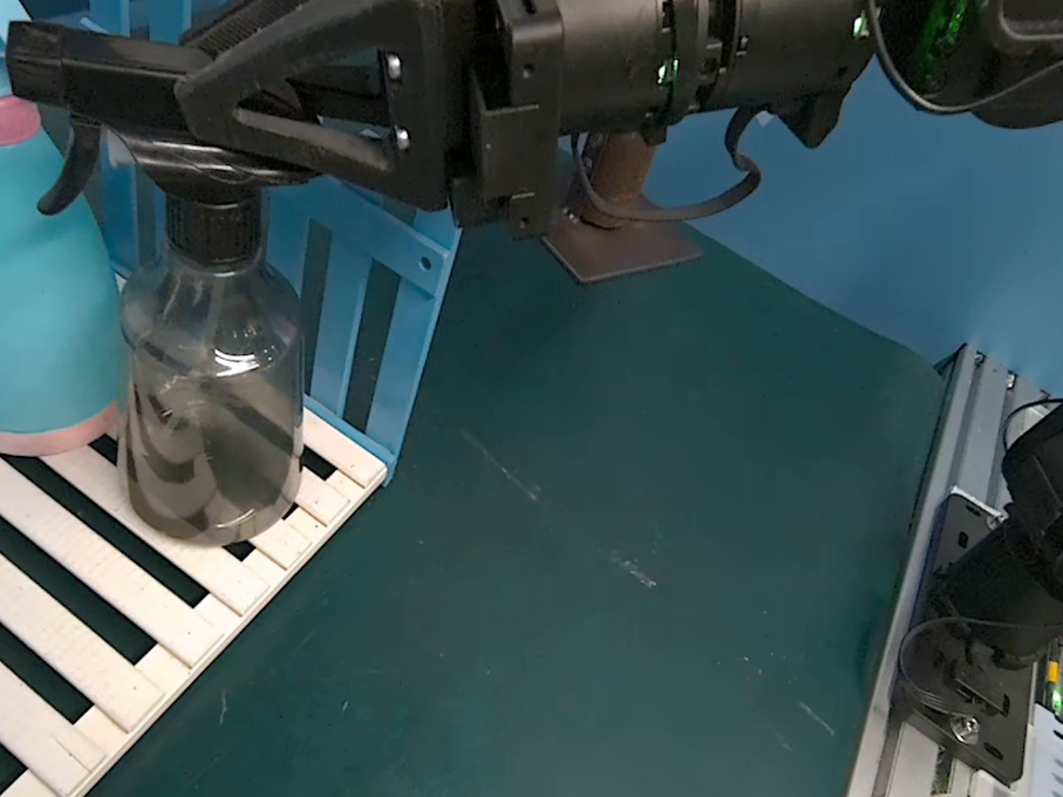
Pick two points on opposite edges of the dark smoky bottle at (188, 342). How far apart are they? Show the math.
Actual size: about 6.4 cm
Opposite edges: (126, 341), (304, 346)
Apparent size = sqrt((304 - 126)^2 + (346 - 341)^2) = 178 px
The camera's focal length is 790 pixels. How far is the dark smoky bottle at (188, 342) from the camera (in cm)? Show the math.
Distance = focal length * actual size / apparent size = 790 * 6.4 / 178 = 28.4 cm
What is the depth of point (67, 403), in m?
0.342
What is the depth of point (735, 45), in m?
0.211
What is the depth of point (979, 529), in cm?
49.9
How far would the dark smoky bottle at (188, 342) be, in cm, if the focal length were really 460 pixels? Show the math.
Distance = focal length * actual size / apparent size = 460 * 6.4 / 178 = 16.5 cm
